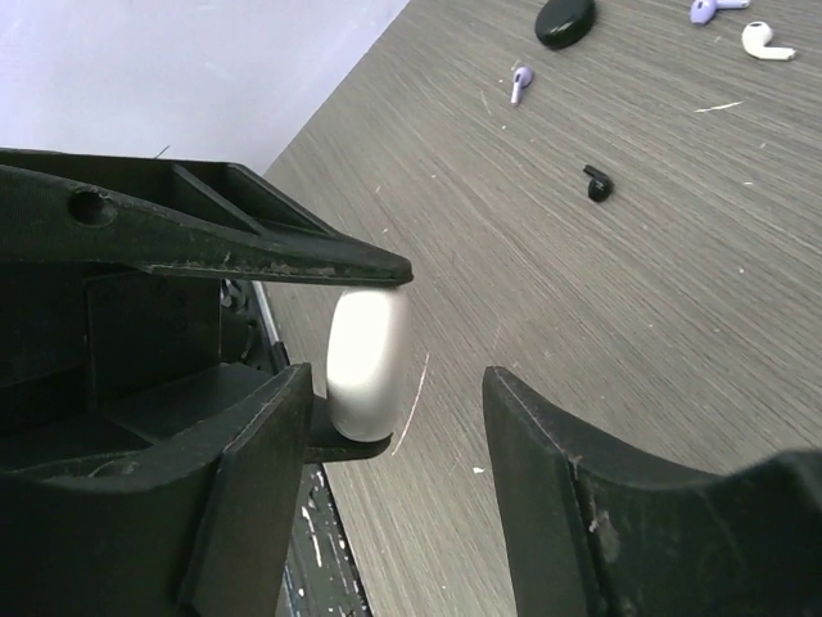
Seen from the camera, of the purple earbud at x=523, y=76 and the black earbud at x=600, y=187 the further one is the purple earbud.
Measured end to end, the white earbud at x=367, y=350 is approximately 0.044 metres.
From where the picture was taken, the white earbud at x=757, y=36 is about 0.299 metres away.
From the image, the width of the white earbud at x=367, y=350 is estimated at 0.022 metres.
